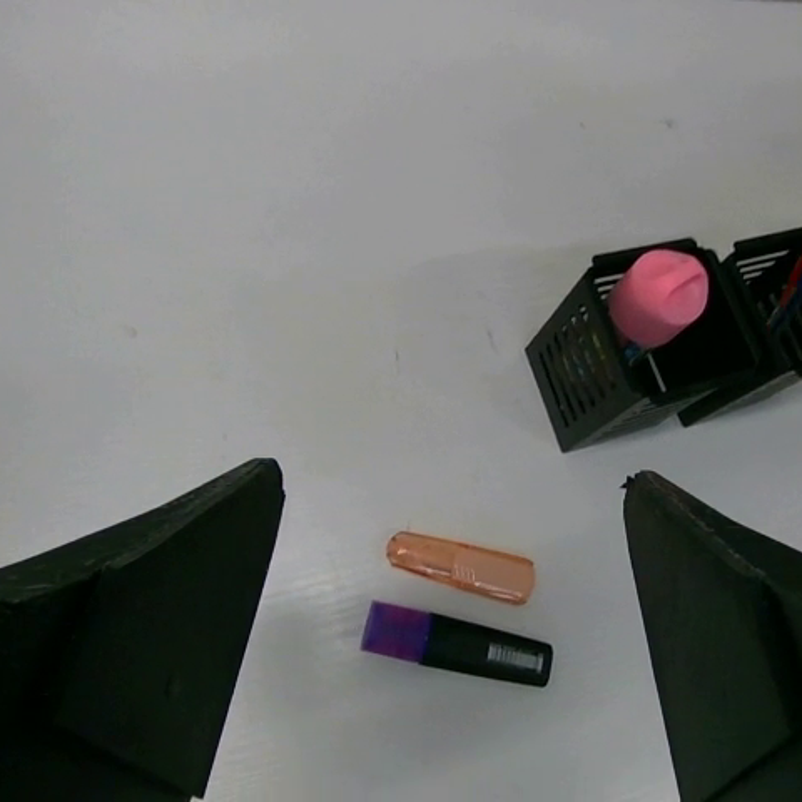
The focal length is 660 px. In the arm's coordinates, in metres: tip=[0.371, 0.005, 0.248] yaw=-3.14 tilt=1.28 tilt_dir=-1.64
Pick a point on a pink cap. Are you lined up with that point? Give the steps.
Pink cap: pixel (660, 296)
Going straight down, the gripper lands at: (361, 595)
Error right in the image ≈ 0.121 m
Error up in the image ≈ 0.130 m
Image right, in the arm's axes = (cos(yaw), sin(yaw)) = (cos(-3.14), sin(-3.14)) = (-1.000, -0.002)
Image up, in the arm's axes = (-sin(yaw), cos(yaw)) = (0.002, -1.000)
Move = error right * image right + error up * image up = 0.121 * (-1.000, -0.002) + 0.130 * (0.002, -1.000) = (-0.121, -0.130) m
New position = tip + move = (0.371, 0.005) + (-0.121, -0.130) = (0.250, -0.125) m
Length of the move = sqrt((-0.121)^2 + (-0.130)^2) = 0.178 m
Lined up (within 0.02 m)? 0.178 >= 0.02, so no
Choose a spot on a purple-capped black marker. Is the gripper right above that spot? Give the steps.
Purple-capped black marker: pixel (415, 635)
Going straight down, the gripper lands at: (361, 595)
Error right in the image ≈ 0.028 m
Error up in the image ≈ -0.021 m
Image right, in the arm's axes = (cos(yaw), sin(yaw)) = (cos(-3.14), sin(-3.14)) = (-1.000, -0.002)
Image up, in the arm's axes = (-sin(yaw), cos(yaw)) = (0.002, -1.000)
Move = error right * image right + error up * image up = 0.028 * (-1.000, -0.002) + (-0.021) * (0.002, -1.000) = (-0.028, 0.021) m
New position = tip + move = (0.371, 0.005) + (-0.028, 0.021) = (0.343, 0.026) m
Length of the move = sqrt((-0.028)^2 + 0.021^2) = 0.035 m
Lined up (within 0.02 m)? 0.035 >= 0.02, so no
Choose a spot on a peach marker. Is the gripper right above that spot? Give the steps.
Peach marker: pixel (497, 575)
Going straight down, the gripper lands at: (361, 595)
Error right in the image ≈ 0.074 m
Error up in the image ≈ 0.013 m
Image right, in the arm's axes = (cos(yaw), sin(yaw)) = (cos(-3.14), sin(-3.14)) = (-1.000, -0.002)
Image up, in the arm's axes = (-sin(yaw), cos(yaw)) = (0.002, -1.000)
Move = error right * image right + error up * image up = 0.074 * (-1.000, -0.002) + 0.013 * (0.002, -1.000) = (-0.074, -0.013) m
New position = tip + move = (0.371, 0.005) + (-0.074, -0.013) = (0.297, -0.008) m
Length of the move = sqrt((-0.074)^2 + (-0.013)^2) = 0.075 m
Lined up (within 0.02 m)? 0.075 >= 0.02, so no
